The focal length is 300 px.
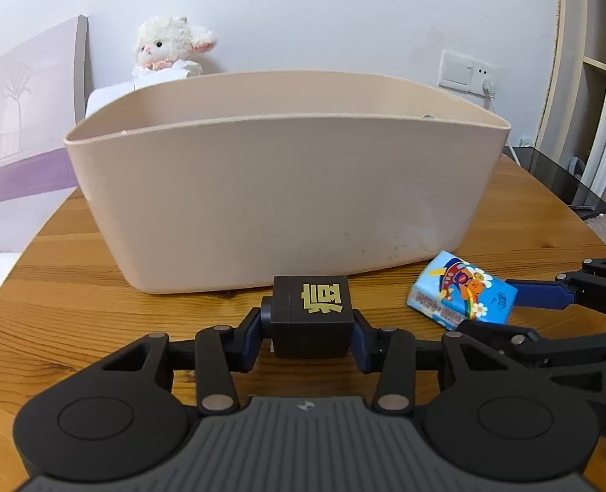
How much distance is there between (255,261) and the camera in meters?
0.172

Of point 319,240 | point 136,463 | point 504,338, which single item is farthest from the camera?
point 319,240

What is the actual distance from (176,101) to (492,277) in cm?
32.4

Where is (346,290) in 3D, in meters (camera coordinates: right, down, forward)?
(0.021, 0.022, 0.146)

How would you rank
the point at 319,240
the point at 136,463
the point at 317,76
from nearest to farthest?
the point at 136,463, the point at 319,240, the point at 317,76

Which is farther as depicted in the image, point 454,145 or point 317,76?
point 317,76

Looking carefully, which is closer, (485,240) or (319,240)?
(319,240)

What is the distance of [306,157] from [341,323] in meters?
0.075

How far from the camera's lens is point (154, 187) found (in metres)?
0.128

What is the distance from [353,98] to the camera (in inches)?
11.96

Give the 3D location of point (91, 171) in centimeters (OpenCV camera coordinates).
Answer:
(-10.4, -3.7, 11.7)

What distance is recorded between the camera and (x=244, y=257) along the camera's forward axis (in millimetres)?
169

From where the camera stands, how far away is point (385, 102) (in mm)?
306

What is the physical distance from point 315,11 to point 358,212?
0.542 m

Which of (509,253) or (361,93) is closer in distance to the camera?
(509,253)

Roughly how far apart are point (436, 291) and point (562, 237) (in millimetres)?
261

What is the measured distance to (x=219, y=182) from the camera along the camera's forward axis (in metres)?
0.131

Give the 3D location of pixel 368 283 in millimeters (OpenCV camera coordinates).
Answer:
(47, 27, 211)

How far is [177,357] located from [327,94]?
0.972 feet

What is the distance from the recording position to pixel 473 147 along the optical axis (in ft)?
0.487

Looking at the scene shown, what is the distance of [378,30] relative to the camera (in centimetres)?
49.3

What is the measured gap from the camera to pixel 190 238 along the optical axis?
0.505ft

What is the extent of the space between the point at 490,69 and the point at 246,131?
75.3 cm
